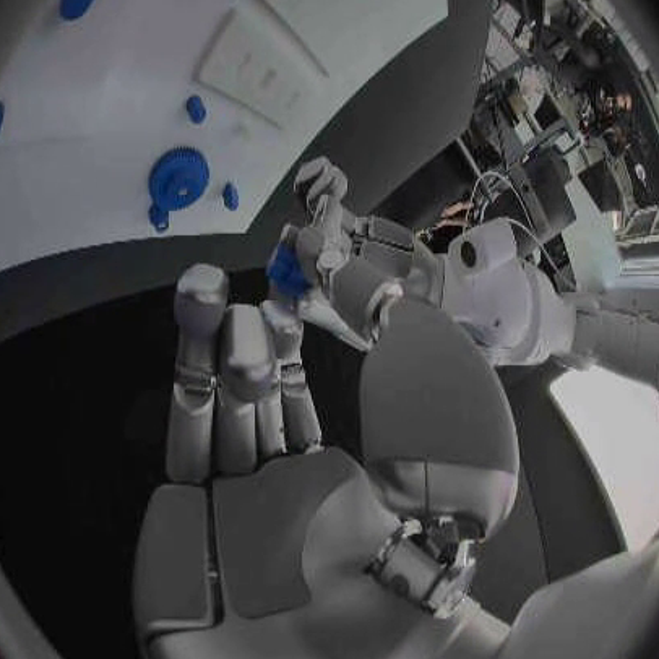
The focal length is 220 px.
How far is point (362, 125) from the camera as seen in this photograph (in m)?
0.269

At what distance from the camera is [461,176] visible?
100.7 cm

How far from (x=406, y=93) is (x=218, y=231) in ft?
1.065

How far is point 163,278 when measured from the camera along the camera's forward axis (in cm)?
28.5

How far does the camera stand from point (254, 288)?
35.65 inches

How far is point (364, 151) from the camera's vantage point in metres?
0.334

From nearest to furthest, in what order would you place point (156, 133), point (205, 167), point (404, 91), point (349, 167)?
point (156, 133)
point (205, 167)
point (404, 91)
point (349, 167)

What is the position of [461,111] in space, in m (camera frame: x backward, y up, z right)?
(-0.339, 0.385, 0.297)

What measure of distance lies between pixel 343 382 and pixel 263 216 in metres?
1.004

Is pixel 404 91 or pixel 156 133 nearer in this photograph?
pixel 156 133

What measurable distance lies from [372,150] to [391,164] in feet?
0.394

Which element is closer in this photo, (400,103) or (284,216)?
(400,103)

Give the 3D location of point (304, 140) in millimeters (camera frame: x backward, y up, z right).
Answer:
(-233, 189, -30)

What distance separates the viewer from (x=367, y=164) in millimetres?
383

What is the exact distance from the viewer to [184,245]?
0.857 ft

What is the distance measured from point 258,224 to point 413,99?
1.012 feet

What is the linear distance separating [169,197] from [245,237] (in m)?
0.206

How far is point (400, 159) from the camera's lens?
431 millimetres

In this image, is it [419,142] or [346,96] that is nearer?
[346,96]

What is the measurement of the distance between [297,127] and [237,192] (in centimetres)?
9.9

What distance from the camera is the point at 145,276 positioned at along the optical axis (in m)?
0.248

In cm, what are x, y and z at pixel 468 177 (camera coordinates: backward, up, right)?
(-100.1, 69.6, 80.7)

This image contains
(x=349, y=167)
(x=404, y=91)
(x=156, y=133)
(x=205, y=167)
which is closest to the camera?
(x=156, y=133)
